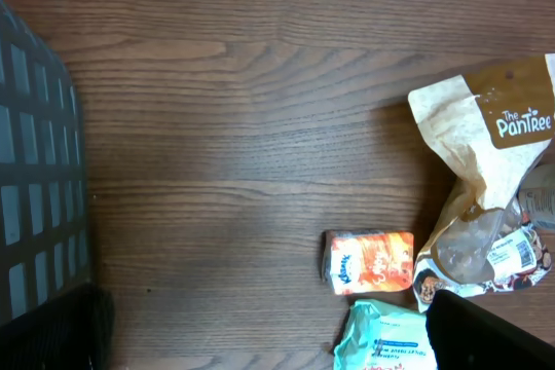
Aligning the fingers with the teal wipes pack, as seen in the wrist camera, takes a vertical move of 184 mm down.
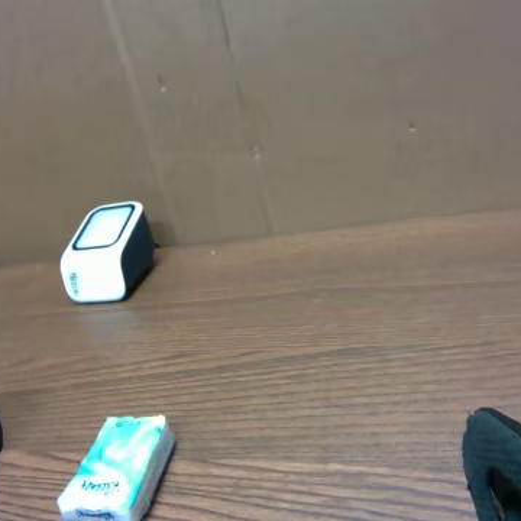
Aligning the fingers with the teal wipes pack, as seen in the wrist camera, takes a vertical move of 179 mm down.
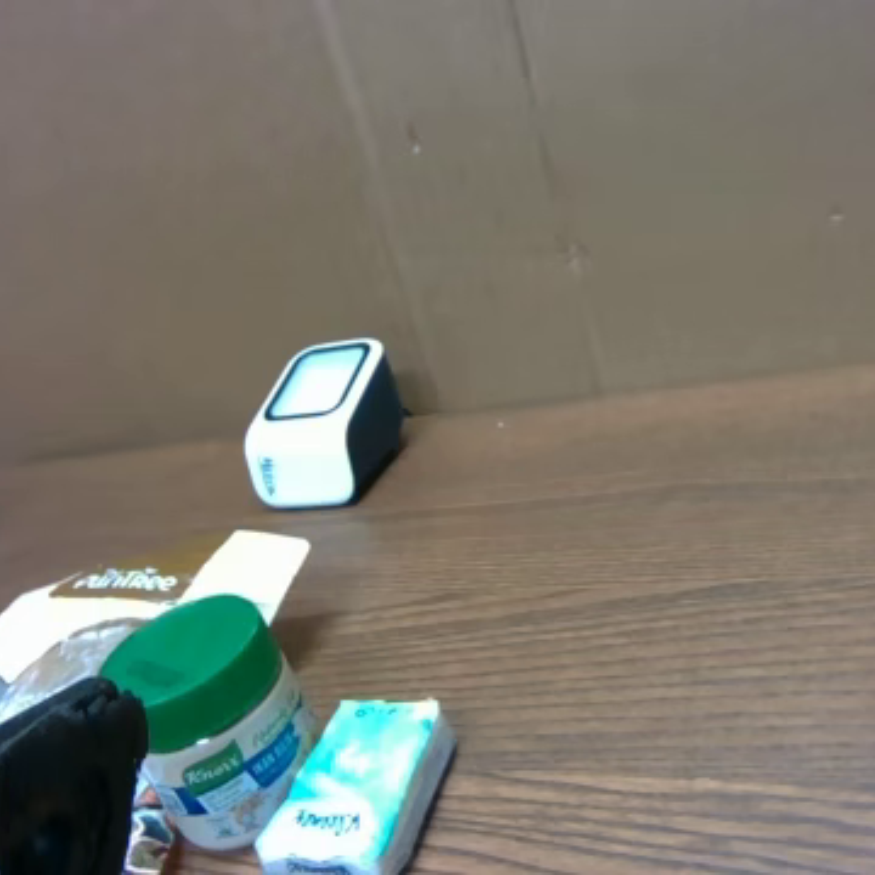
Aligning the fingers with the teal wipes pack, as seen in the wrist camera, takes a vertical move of 177 mm down.
